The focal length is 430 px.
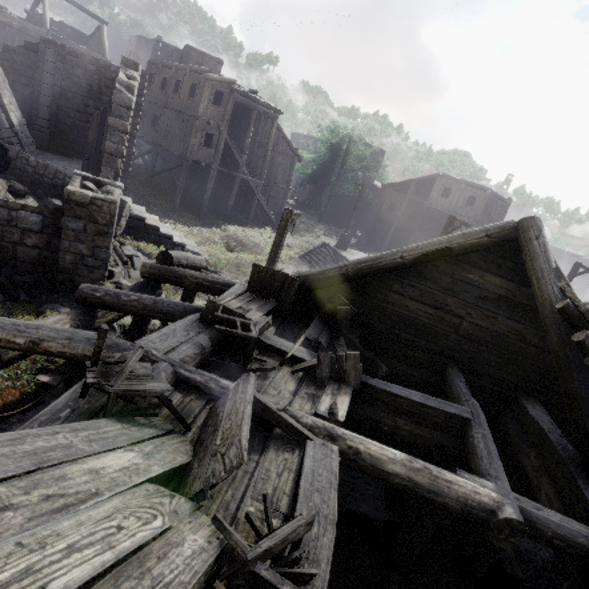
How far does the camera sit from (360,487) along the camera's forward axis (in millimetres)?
8948

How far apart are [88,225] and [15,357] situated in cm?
690

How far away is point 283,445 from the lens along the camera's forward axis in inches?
181

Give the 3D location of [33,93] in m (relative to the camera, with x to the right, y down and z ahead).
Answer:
(-15.64, -11.87, 26.55)

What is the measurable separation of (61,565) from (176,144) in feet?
111

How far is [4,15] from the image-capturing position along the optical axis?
108 ft

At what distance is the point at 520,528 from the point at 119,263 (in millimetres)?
15124

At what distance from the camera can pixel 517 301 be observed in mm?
8657

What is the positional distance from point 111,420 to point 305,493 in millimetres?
1894

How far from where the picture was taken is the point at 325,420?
5.37 meters

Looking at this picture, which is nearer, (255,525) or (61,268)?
(255,525)

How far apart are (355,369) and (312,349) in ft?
4.79

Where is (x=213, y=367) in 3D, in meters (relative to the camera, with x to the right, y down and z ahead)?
(-1.22, 1.12, 6.35)

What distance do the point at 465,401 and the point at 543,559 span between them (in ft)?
16.0

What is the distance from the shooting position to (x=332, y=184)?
52.2 m

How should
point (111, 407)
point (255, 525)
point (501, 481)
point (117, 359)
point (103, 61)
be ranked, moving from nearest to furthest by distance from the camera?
point (255, 525) → point (111, 407) → point (117, 359) → point (501, 481) → point (103, 61)

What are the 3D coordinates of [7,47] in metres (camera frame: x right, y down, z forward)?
(-16.45, -13.99, 25.56)

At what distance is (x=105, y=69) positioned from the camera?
89.9 ft

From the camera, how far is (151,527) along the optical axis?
2416 mm

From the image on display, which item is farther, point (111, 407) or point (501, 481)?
point (501, 481)

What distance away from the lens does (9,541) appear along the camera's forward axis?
1.73 m

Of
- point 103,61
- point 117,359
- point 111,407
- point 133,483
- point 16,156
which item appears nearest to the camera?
point 133,483

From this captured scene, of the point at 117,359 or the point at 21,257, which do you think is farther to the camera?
the point at 21,257
